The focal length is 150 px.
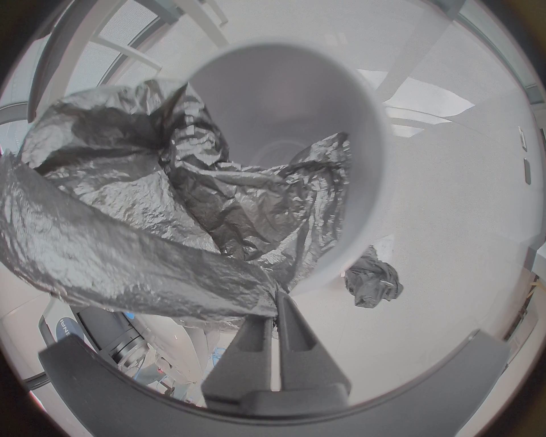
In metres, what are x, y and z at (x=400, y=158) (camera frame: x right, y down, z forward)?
(0.283, -0.136, 0.247)

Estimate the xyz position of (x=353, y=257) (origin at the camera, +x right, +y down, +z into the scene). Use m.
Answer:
(0.058, 0.027, 0.096)

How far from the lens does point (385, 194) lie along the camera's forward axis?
0.272 feet

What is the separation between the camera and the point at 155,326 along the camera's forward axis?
0.21 meters

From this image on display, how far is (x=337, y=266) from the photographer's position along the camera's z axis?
0.327 ft

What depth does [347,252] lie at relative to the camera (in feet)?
0.32

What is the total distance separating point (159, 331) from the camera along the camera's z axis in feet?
0.71

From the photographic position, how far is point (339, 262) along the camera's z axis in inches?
3.90

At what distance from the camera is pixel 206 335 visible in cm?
31.5

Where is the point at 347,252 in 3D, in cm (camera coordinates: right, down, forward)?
(5.3, 2.3, 9.8)

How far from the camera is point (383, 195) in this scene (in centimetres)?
8.3

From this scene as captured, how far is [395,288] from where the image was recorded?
0.527ft
